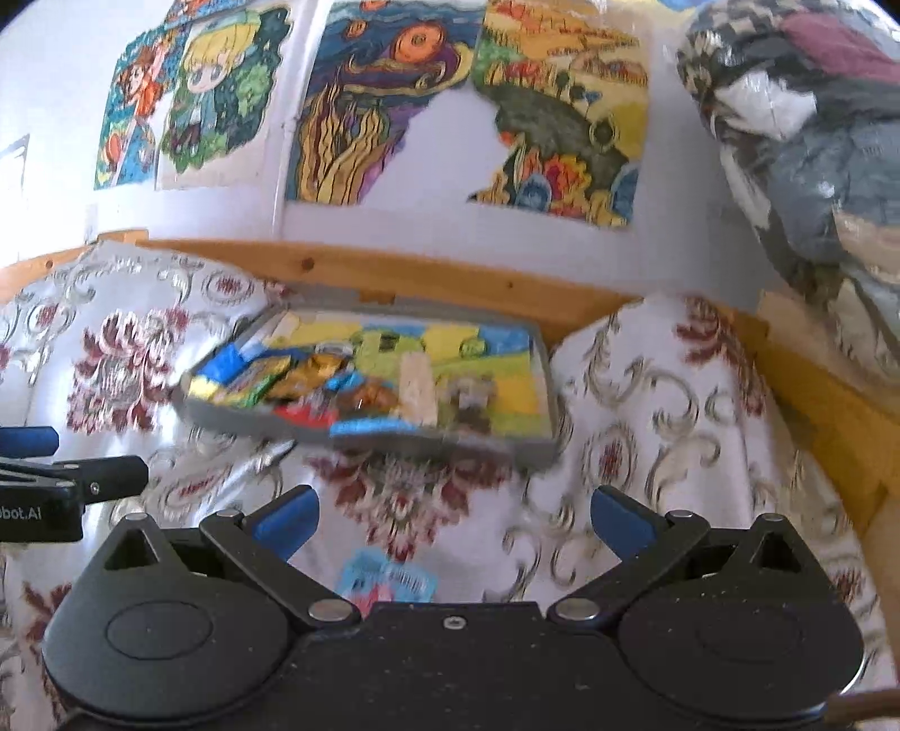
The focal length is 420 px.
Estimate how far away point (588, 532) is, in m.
0.304
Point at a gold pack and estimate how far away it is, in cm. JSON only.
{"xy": [307, 374], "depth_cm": 40.1}
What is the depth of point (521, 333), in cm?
54.4
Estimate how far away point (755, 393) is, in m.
0.327
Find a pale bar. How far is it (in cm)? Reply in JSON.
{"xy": [417, 388], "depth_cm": 39.3}
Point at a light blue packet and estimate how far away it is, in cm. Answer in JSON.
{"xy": [388, 582], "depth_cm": 27.1}
